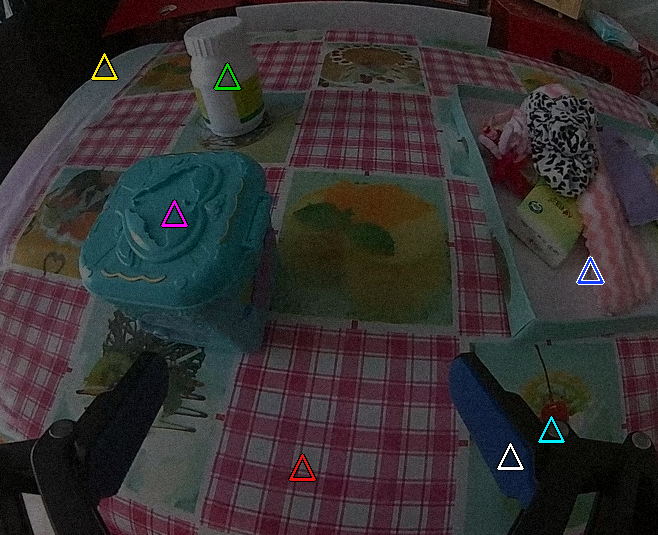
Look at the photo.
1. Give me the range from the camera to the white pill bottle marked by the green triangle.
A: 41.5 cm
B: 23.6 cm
B
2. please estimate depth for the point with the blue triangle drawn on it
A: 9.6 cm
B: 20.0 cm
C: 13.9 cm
B
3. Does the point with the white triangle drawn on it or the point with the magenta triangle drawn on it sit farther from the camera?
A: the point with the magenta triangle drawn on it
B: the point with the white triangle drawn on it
A
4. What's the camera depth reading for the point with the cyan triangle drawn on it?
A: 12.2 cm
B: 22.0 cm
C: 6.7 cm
C
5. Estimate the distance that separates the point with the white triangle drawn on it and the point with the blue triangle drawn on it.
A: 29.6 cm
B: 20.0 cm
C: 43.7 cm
B
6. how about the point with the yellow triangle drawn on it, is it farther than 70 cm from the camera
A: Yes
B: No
B
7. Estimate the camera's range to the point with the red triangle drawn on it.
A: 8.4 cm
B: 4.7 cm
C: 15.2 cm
C
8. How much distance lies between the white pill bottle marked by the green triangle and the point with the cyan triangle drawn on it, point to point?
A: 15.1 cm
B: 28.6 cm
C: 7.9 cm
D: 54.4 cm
B
